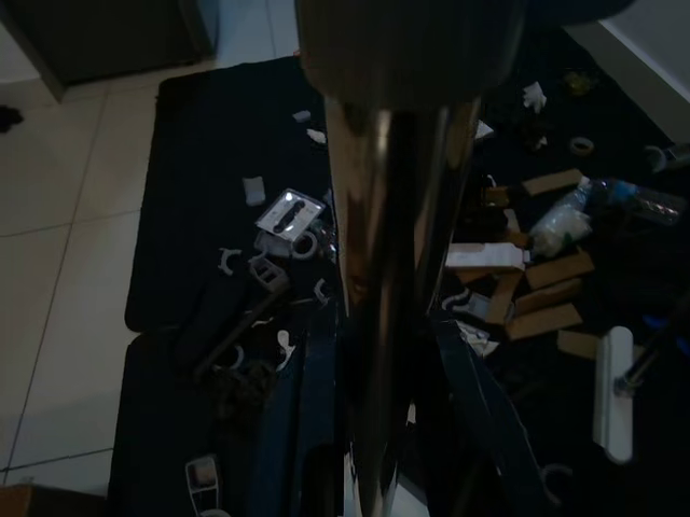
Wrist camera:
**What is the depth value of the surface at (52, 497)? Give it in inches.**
21.4 in

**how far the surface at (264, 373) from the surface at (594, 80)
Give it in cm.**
107.4 cm

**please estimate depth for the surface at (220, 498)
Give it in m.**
0.621 m

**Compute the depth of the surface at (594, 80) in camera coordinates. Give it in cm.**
110.8 cm

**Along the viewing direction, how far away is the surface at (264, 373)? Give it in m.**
0.672 m

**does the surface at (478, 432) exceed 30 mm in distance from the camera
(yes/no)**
yes

